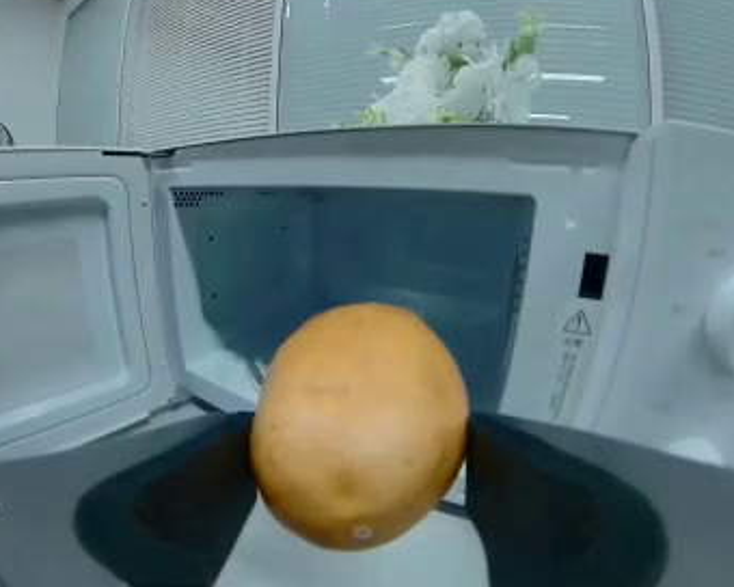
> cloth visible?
Nope.
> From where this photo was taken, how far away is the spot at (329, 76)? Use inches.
33.0 inches.
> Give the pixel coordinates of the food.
(359, 424)
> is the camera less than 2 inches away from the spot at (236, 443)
Nope.
